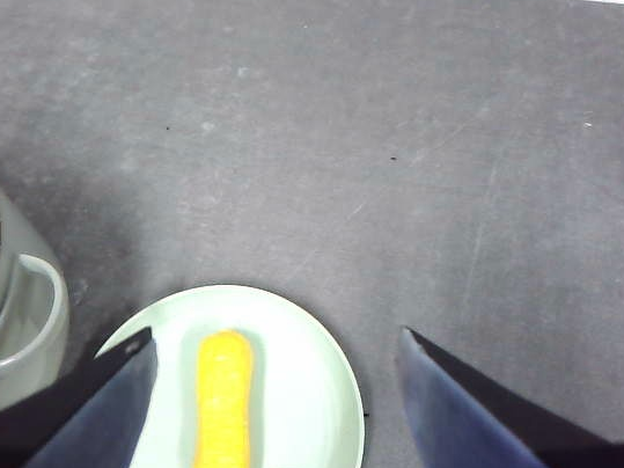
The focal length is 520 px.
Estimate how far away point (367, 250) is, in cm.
44.9
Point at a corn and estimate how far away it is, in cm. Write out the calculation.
Position in the image: (225, 421)
Opposite edges: (197, 424), (249, 425)
Span in pixels = sqrt((249 - 197)^2 + (425 - 424)^2) = 52 px
Physical span ≈ 3.4 cm
Depth = focal length * physical span / span in pixels = 520 * 3.4 / 52 = 34.0 cm
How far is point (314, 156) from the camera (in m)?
0.50
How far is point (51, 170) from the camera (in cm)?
49.2
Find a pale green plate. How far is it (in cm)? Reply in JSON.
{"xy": [321, 390], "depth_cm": 38.0}
